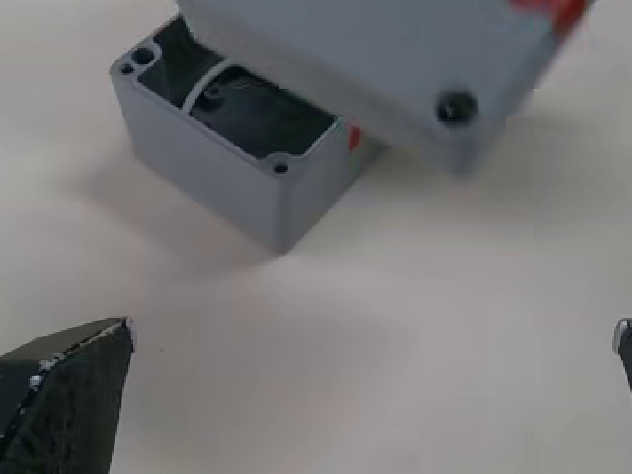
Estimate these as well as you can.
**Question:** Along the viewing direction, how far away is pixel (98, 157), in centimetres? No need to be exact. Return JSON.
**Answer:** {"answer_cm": 26}

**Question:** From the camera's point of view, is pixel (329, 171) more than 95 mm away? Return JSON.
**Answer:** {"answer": true}

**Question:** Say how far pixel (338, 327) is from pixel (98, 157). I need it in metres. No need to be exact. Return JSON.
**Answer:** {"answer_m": 0.11}

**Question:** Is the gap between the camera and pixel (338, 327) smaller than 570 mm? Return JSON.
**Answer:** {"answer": true}

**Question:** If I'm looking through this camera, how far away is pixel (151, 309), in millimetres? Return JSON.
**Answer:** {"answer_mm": 228}

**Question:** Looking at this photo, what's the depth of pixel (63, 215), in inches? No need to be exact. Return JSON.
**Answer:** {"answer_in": 10}

